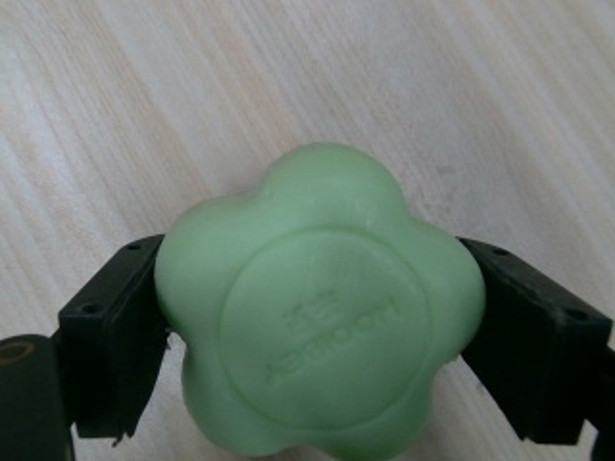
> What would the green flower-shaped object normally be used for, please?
It looks like soap, for washing
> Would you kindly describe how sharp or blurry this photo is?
The photo is somewhat soft and slightly blurry, with little fine detail.
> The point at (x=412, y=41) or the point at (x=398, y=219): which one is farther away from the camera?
the point at (x=412, y=41)
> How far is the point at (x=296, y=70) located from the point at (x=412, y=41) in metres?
approx. 0.03 m
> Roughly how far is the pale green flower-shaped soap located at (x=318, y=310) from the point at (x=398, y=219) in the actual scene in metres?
approx. 0.02 m
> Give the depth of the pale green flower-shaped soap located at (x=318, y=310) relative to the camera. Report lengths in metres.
approx. 0.06 m
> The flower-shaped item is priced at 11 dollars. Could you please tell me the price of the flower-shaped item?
11 dollars
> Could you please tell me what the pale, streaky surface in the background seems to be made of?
Wood, or a wood-look material
